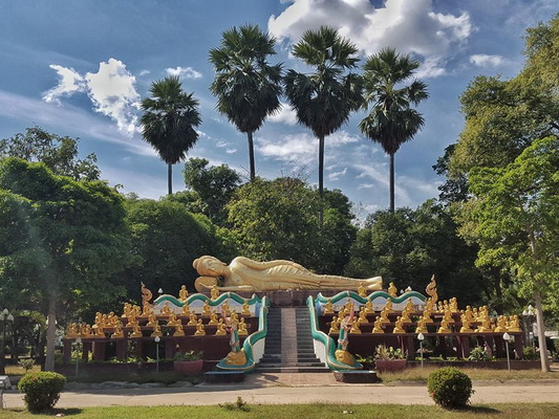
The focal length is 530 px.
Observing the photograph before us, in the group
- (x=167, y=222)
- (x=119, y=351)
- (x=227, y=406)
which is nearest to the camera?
(x=227, y=406)

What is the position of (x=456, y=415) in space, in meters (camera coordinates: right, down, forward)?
(3.59, 4.18, 10.60)

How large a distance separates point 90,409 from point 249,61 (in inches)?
1150

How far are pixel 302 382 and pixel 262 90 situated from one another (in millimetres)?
24134

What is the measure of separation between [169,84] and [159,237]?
15.2 metres

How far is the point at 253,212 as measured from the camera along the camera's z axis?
105 feet

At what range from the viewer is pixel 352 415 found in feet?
35.0

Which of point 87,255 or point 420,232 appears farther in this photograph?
point 420,232

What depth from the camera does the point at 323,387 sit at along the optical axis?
616 inches

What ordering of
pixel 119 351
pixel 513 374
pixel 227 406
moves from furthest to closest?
1. pixel 119 351
2. pixel 513 374
3. pixel 227 406

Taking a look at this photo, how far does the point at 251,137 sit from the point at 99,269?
18884mm

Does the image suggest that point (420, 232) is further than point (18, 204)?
Yes

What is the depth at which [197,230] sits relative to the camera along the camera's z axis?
33195 millimetres

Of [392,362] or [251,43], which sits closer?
[392,362]

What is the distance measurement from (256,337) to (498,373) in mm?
8419

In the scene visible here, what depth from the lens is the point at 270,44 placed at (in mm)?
37511

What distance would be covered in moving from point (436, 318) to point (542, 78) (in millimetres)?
11290

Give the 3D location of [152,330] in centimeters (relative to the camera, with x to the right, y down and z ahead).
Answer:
(-524, 500, 2177)

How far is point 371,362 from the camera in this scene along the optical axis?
1866 cm

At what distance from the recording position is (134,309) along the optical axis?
22.1 metres

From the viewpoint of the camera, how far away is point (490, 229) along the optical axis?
64.2 ft

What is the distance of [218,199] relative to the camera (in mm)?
44289

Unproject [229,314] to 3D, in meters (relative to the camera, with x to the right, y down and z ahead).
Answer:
(-2.00, 4.18, 20.87)
